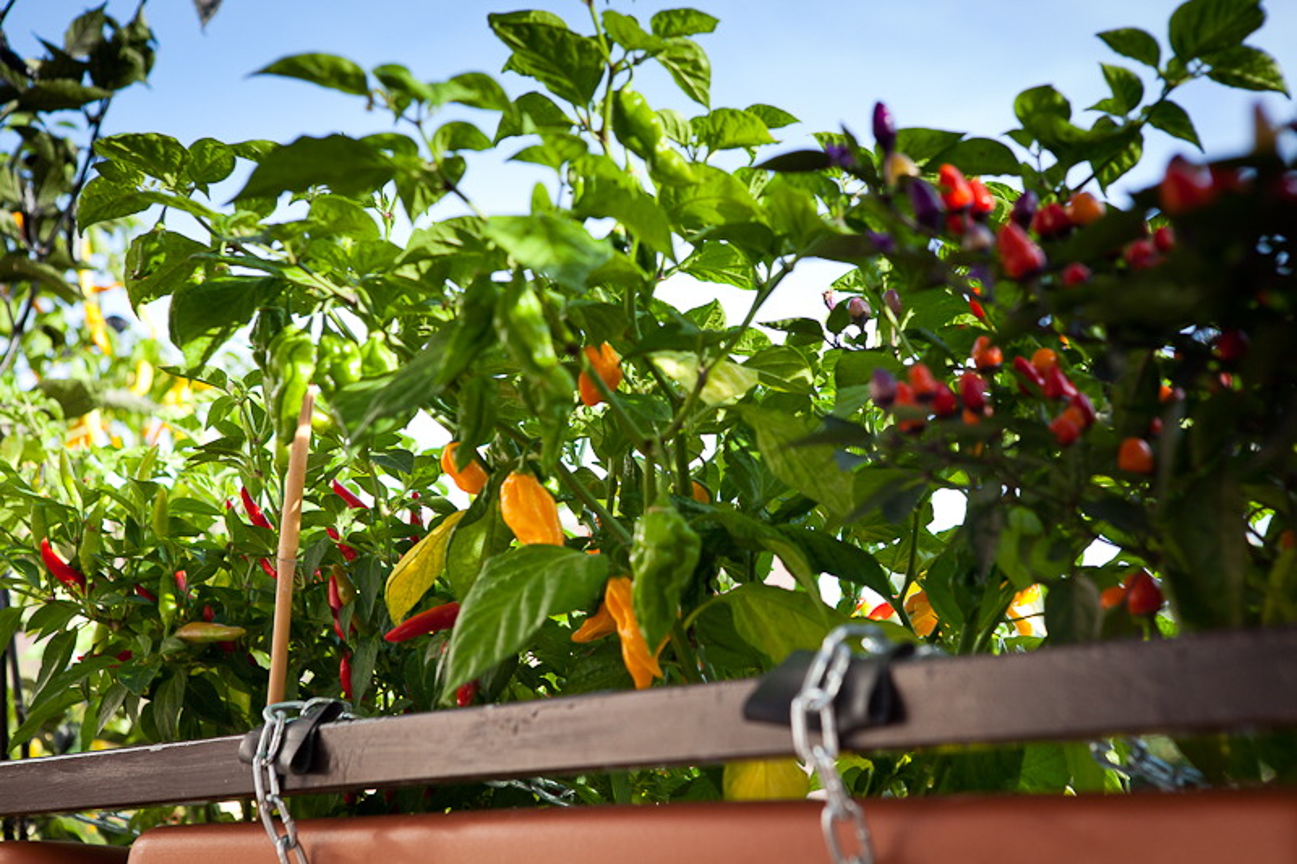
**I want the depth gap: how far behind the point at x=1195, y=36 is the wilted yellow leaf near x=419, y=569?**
Approximately 18.0 centimetres

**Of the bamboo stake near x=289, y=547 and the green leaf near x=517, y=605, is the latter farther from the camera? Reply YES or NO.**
NO

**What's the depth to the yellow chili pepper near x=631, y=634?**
Approximately 65.2 centimetres

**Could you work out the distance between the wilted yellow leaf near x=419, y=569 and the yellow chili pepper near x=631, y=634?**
Approximately 18.0 centimetres

